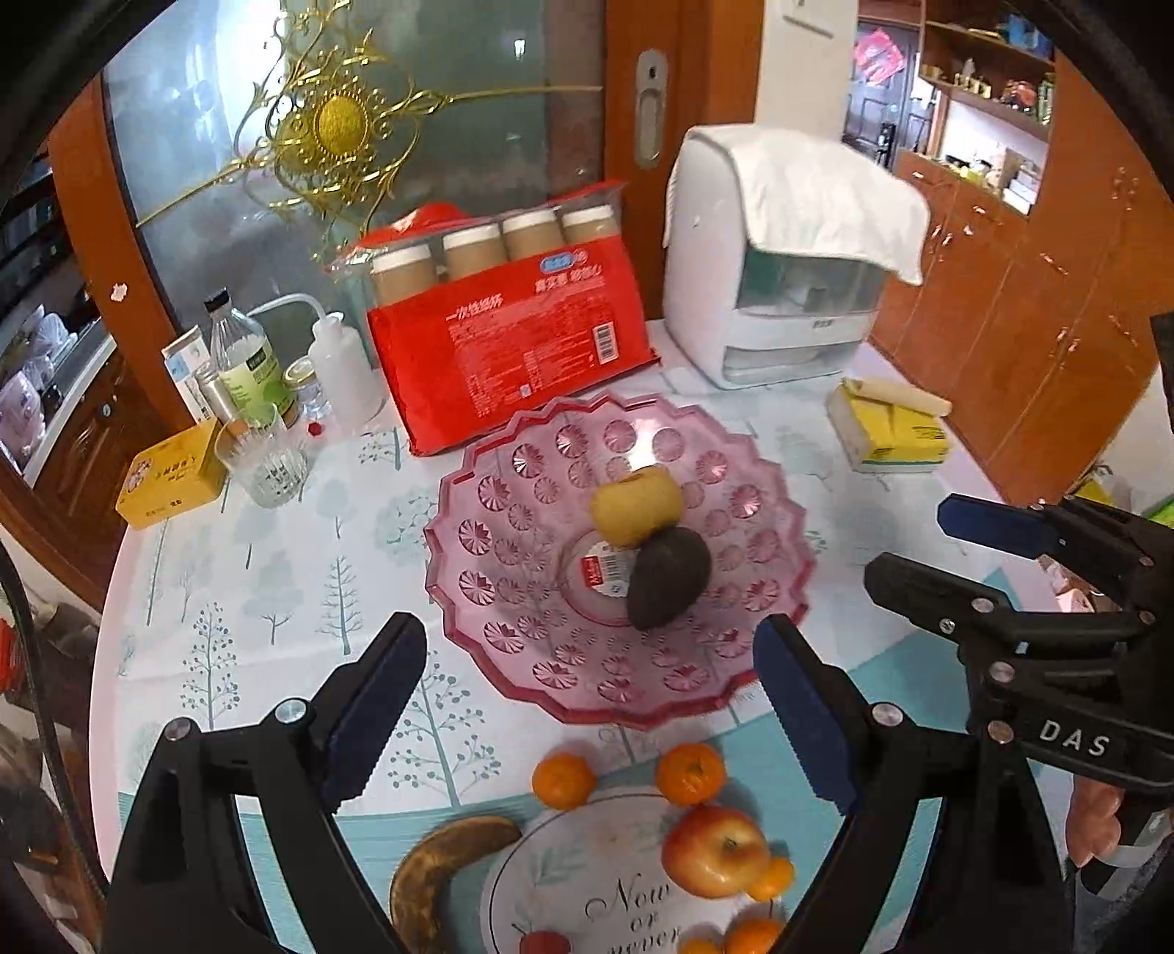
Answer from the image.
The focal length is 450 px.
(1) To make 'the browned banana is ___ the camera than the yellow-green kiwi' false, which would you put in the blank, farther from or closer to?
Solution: farther from
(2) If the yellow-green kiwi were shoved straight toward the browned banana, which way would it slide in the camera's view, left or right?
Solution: left
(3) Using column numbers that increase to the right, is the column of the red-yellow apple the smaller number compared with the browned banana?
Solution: no
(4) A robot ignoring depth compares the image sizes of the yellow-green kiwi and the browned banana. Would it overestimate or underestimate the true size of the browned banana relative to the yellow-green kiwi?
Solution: overestimate
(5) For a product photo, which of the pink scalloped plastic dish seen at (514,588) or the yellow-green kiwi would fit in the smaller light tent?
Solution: the yellow-green kiwi
